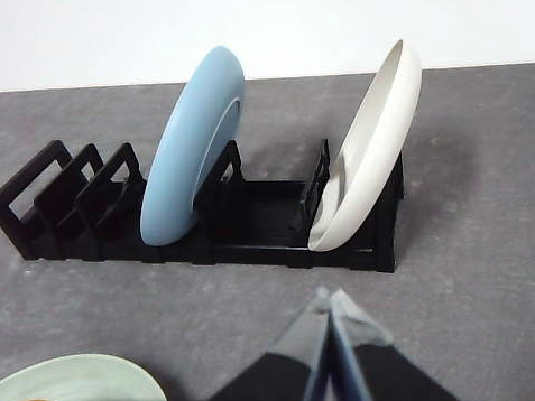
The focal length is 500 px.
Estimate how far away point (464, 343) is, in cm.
39.2
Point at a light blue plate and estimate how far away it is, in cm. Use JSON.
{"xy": [203, 121], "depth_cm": 40.2}
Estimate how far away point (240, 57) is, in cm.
81.8
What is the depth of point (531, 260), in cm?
44.5
